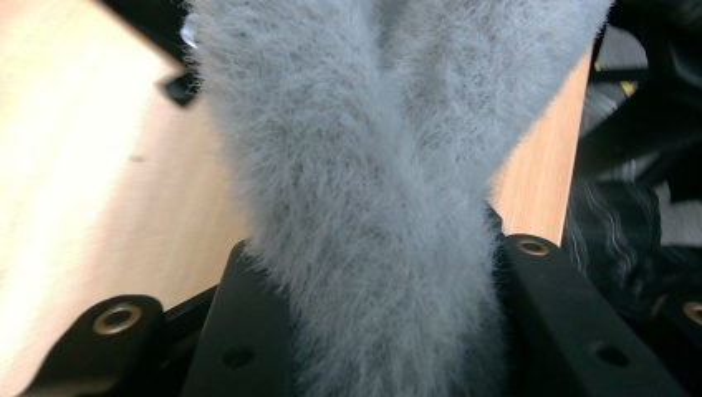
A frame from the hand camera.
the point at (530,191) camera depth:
22.7 cm
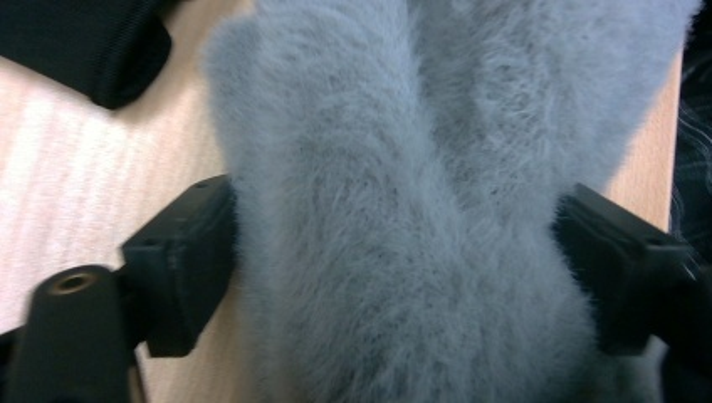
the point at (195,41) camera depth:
10.6 cm
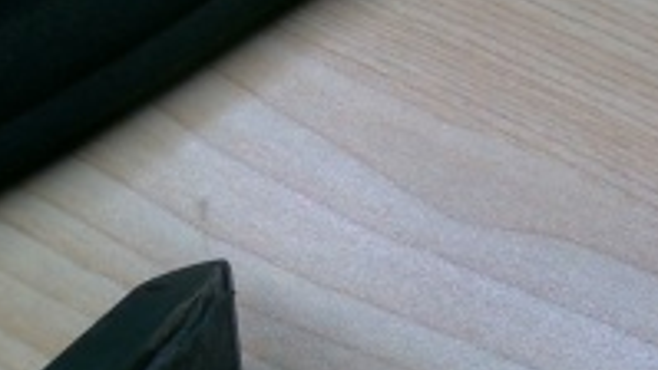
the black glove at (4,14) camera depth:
13.8 cm
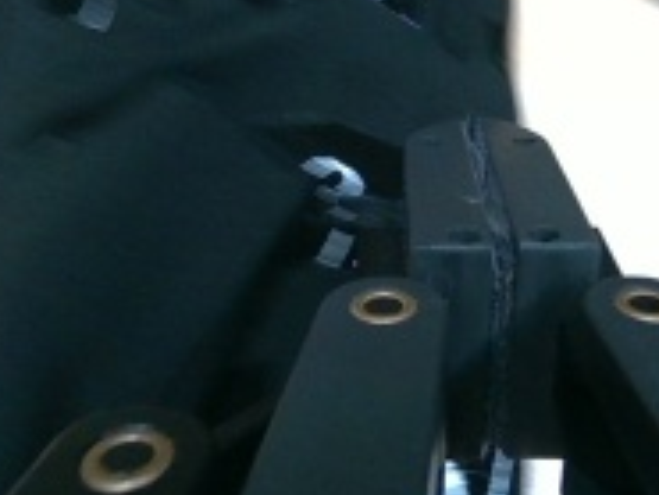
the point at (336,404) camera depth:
6.5 cm
